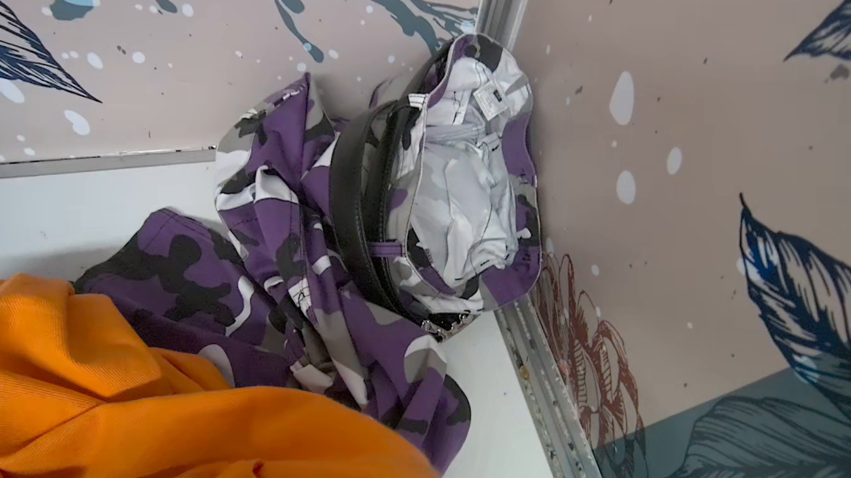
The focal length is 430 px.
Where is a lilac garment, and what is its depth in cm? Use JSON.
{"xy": [254, 301], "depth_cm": 41.0}
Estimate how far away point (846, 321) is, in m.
0.200
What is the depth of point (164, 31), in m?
0.425
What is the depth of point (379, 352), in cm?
33.3
